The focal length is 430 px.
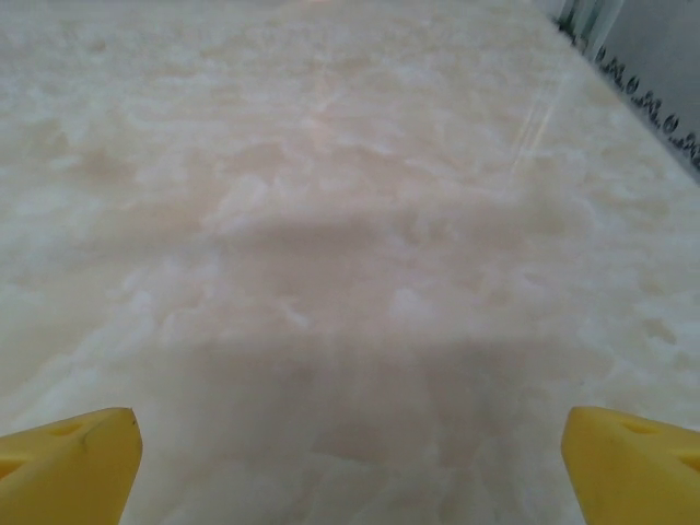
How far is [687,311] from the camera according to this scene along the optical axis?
0.633 ft

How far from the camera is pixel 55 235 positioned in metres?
0.202

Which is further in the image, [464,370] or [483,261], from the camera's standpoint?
[483,261]

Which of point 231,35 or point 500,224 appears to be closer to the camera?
point 500,224

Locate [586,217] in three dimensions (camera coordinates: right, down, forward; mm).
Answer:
(126, -27, 227)

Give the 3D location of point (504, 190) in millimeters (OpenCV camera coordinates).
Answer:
(85, -42, 237)

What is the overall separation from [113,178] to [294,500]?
7.33 inches

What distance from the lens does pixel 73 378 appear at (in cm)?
16.0

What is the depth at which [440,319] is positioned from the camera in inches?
7.25

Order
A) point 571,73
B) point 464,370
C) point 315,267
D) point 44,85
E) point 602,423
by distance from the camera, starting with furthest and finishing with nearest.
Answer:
point 571,73 → point 44,85 → point 315,267 → point 464,370 → point 602,423

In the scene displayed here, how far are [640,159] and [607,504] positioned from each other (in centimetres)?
25.0

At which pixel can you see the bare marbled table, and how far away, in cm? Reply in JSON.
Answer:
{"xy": [350, 219], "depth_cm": 21.8}

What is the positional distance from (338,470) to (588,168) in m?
0.221

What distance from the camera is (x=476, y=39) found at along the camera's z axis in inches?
13.78

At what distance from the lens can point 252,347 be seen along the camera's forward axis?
172 mm

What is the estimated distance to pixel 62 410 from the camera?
6.01 inches

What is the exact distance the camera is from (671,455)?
6.9 cm

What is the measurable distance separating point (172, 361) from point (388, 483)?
92 millimetres
